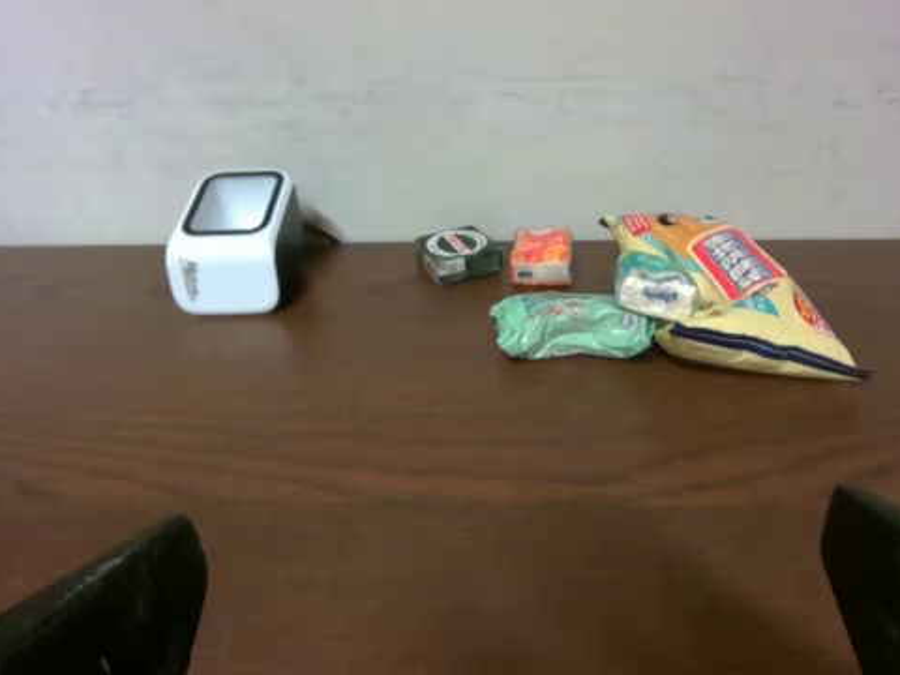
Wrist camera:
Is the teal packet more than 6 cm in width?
No

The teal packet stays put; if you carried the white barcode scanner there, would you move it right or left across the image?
Right

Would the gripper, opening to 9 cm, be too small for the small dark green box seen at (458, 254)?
No

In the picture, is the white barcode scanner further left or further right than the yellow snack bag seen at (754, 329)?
Left

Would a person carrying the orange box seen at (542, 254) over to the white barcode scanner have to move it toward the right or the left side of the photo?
Left

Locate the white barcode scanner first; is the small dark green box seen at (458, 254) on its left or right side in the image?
Right

